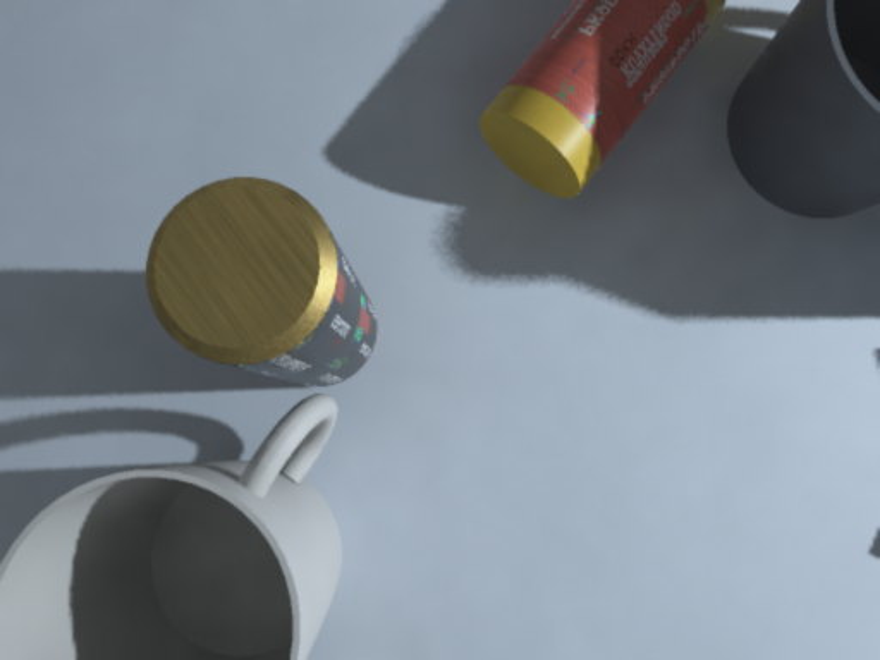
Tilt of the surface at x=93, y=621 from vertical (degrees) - 2 degrees
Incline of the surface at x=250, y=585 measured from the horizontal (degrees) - 0 degrees
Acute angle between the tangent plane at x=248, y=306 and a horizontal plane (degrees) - 0 degrees
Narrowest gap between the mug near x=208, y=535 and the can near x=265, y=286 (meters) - 0.007 m
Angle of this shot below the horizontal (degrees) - 83 degrees
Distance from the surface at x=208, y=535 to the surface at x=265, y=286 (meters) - 0.166 m
